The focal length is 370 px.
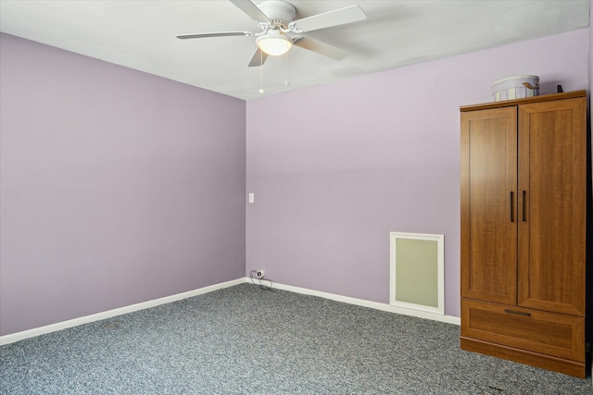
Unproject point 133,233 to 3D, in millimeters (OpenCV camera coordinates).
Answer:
(-1647, 366, 3701)

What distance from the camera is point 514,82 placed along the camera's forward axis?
2.62 metres

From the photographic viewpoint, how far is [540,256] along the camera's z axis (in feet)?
7.98

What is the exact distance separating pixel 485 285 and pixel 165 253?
311cm

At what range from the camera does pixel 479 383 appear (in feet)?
7.38

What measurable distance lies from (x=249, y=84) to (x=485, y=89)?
2427 mm

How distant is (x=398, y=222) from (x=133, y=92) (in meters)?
2.97

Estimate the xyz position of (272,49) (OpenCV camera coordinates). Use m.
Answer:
(-0.16, -1.03, 2.53)

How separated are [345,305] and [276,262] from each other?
113 centimetres

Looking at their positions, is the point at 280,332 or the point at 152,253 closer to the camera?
the point at 280,332

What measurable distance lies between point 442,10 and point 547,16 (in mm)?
756

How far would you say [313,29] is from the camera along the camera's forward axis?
228 cm

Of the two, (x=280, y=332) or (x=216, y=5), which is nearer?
(x=216, y=5)

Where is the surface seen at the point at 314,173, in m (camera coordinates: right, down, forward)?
(0.21, -0.28, 4.27)

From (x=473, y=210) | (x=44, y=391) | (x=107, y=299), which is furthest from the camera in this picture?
(x=107, y=299)

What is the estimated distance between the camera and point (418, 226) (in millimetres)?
3510

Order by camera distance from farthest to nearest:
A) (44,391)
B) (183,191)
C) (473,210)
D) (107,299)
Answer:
(183,191)
(107,299)
(473,210)
(44,391)

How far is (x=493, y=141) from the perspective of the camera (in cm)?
260

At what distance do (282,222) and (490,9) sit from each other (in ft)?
9.92

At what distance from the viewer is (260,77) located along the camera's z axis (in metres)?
3.91

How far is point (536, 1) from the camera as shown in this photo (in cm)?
234

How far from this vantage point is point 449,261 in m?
3.34
